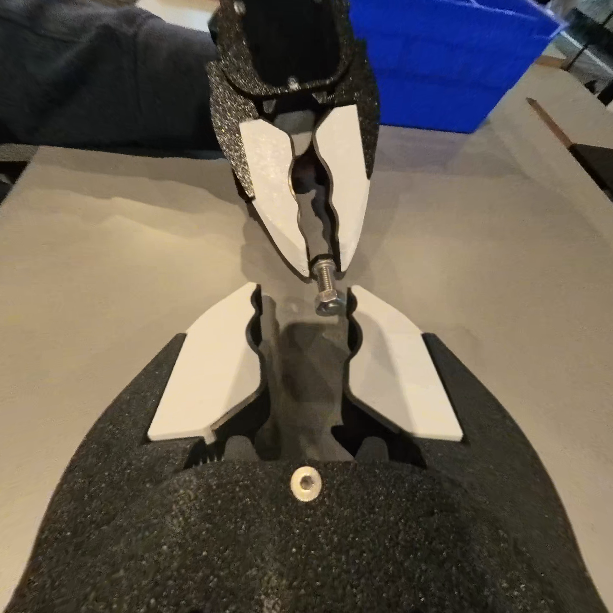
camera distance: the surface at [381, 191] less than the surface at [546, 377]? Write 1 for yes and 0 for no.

0

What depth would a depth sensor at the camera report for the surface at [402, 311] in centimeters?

approximately 18.7 centimetres

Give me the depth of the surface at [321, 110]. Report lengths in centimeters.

approximately 15.0 centimetres

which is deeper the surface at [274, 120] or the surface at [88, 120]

the surface at [88, 120]

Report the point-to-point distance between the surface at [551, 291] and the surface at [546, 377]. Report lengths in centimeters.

approximately 8.5 centimetres

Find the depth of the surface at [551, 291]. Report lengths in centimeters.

approximately 22.0 centimetres

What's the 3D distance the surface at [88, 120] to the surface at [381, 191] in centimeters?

approximately 24.7 centimetres

